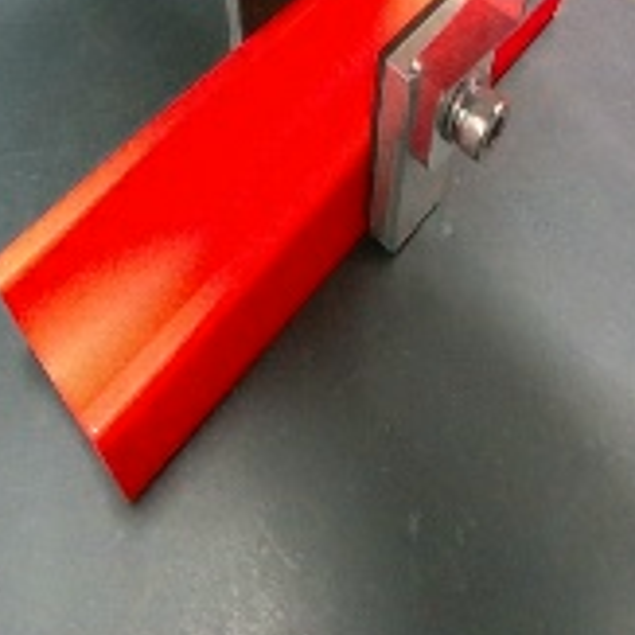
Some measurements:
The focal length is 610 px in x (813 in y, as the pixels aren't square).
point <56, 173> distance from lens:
15.1 cm
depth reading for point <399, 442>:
12.1 cm
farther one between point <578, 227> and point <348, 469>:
Point <578, 227>
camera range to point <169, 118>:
12.9 cm
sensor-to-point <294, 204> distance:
12.9 cm
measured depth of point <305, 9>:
14.6 cm
